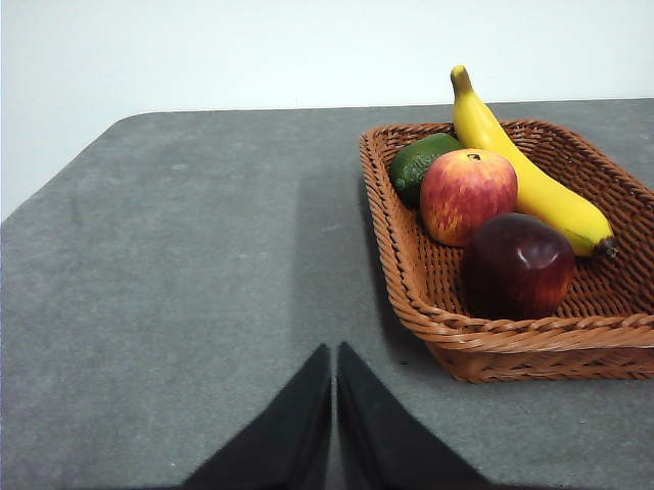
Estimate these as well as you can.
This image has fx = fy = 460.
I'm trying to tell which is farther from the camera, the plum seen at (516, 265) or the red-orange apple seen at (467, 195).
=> the red-orange apple
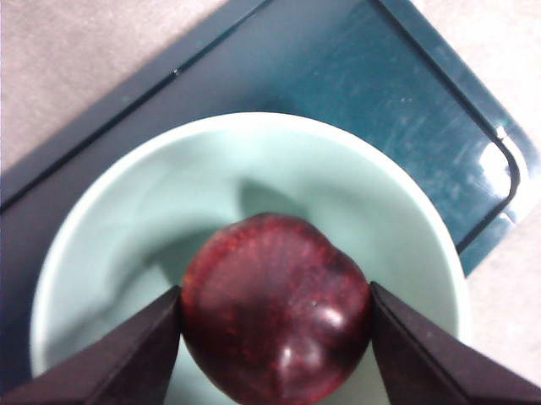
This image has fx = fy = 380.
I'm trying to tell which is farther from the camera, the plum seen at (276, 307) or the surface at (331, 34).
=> the surface at (331, 34)
